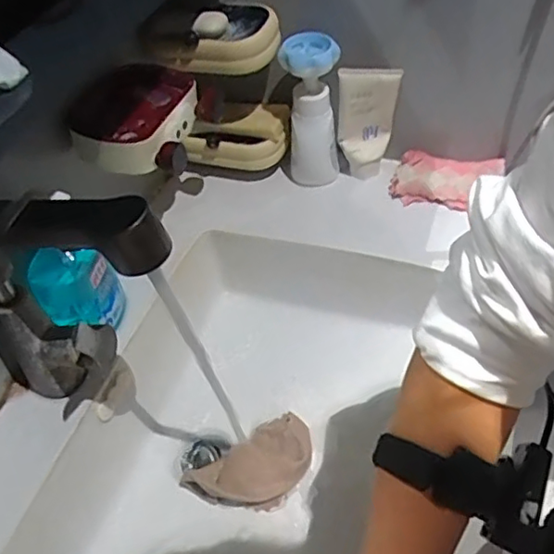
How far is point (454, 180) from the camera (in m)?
0.785
